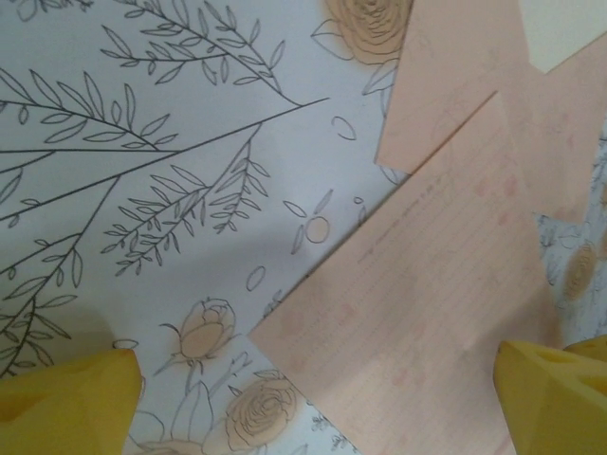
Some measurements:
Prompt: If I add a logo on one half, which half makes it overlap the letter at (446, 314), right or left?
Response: Right.

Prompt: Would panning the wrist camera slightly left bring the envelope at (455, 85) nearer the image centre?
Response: No.

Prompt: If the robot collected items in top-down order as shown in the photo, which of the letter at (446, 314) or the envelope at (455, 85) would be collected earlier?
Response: The envelope.

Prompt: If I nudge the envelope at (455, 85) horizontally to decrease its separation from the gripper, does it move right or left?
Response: Left.

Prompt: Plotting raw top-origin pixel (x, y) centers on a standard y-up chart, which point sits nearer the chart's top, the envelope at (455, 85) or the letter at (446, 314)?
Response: The letter.

